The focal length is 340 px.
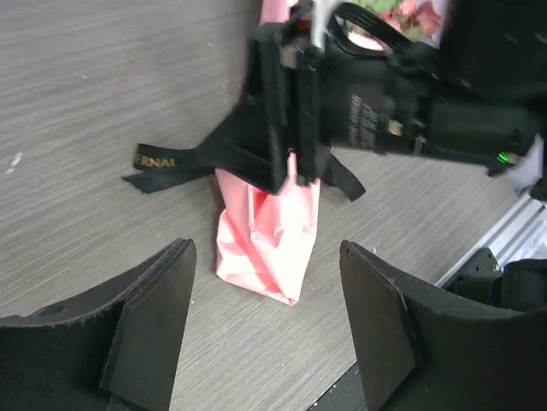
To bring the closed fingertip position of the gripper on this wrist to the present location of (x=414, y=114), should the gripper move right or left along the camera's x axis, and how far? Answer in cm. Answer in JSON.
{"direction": "right", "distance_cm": 7.5}

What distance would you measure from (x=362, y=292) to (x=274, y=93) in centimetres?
11.2

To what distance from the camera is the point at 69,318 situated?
2.64 inches

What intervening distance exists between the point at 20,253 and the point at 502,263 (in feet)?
2.183

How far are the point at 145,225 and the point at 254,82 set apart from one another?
218mm

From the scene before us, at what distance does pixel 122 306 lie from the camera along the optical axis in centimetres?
7.9

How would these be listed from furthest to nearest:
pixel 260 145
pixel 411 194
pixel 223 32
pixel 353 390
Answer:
pixel 411 194, pixel 223 32, pixel 353 390, pixel 260 145

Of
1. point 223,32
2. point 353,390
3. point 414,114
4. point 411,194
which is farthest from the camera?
point 411,194

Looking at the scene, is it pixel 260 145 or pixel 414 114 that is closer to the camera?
pixel 414 114

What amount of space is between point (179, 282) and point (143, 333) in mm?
35

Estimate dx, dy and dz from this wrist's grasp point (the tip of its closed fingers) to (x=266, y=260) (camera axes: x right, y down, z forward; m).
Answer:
(-0.004, 0.032, 0.170)

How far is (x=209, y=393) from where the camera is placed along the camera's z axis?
335 millimetres

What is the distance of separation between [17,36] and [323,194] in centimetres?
37.3

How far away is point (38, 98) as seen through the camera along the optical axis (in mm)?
328

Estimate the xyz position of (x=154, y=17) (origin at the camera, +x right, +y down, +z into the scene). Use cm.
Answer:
(-14.3, -22.6, 39.7)

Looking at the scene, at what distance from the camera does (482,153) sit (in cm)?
16.8

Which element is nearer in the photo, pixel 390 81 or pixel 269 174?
pixel 390 81

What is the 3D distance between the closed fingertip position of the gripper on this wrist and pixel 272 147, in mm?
74

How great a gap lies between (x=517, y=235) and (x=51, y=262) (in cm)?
70.0

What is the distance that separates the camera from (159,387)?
103 millimetres

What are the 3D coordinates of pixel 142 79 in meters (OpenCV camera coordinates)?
(-0.149, -0.144, 0.375)

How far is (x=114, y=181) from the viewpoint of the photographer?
1.119 feet

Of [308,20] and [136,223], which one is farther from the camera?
[136,223]

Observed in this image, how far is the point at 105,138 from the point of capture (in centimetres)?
34.6

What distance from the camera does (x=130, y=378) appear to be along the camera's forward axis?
3.22 inches

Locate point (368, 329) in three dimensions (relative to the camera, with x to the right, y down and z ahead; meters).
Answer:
(0.031, 0.040, 0.109)

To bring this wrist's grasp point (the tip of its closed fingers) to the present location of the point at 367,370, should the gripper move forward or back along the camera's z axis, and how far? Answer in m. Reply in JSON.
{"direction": "back", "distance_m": 0.040}
